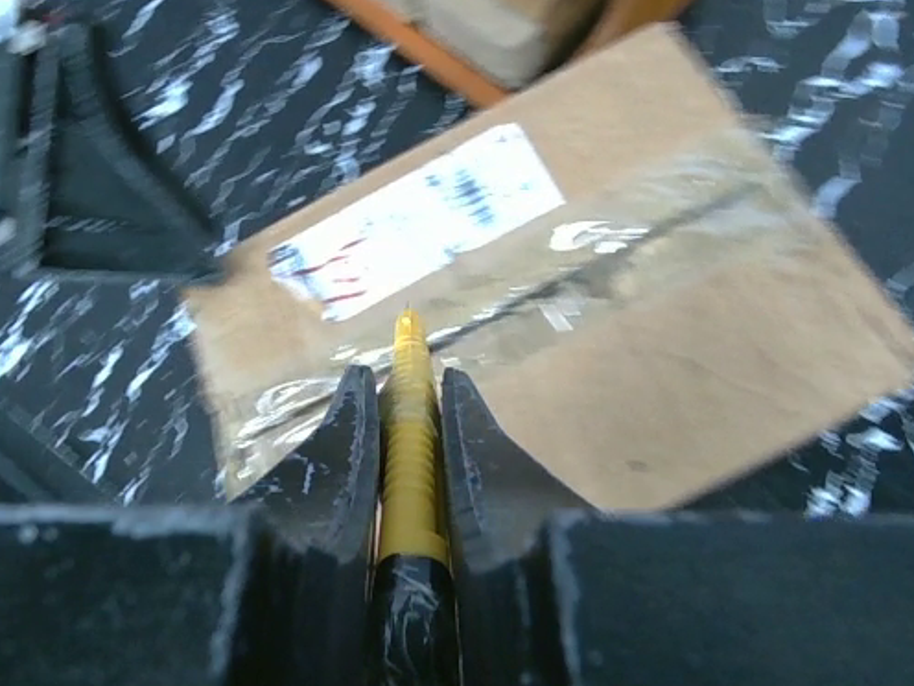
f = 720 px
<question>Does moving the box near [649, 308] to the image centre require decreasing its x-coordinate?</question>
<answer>Yes</answer>
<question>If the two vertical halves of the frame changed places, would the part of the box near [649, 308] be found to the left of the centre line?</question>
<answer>Yes</answer>
